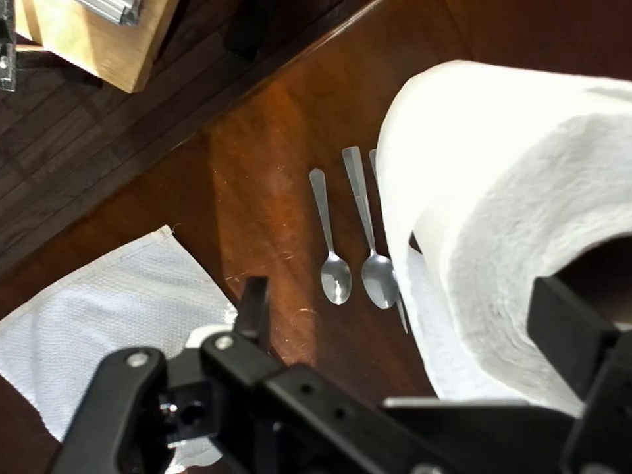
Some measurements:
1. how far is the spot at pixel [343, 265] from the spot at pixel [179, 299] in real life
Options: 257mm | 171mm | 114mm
171mm
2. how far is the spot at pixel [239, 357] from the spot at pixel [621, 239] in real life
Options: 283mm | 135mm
135mm
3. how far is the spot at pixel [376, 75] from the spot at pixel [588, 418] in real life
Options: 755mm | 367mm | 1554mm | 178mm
367mm
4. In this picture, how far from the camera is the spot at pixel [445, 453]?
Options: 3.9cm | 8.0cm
8.0cm
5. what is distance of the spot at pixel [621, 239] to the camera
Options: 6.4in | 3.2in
6.4in
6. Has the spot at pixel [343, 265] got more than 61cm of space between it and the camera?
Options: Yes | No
No
